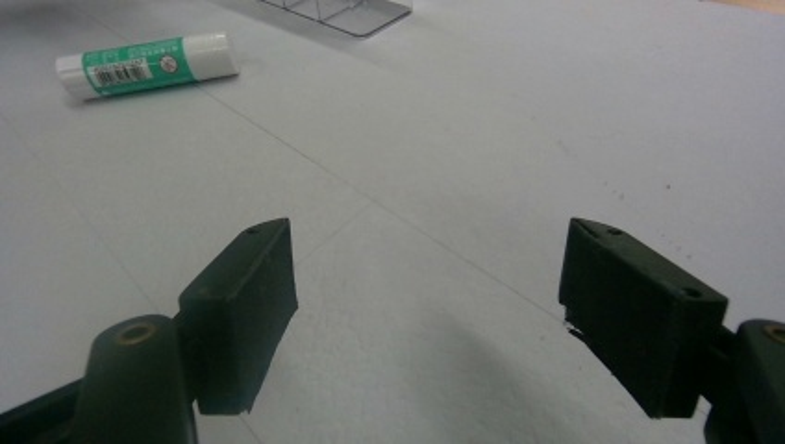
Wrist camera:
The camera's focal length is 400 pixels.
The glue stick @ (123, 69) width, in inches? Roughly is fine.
approx. 1 inch
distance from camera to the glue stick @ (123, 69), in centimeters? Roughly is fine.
approx. 23 centimeters
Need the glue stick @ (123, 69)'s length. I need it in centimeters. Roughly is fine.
approx. 10 centimeters
